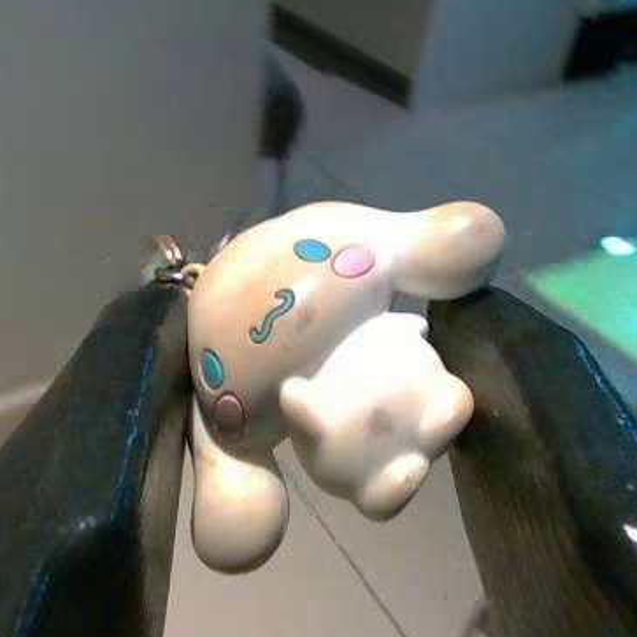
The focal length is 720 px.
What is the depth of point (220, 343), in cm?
8.3
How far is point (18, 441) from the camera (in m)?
0.067
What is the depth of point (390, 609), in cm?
83.3
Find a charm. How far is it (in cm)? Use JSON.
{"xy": [304, 357], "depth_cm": 8.0}
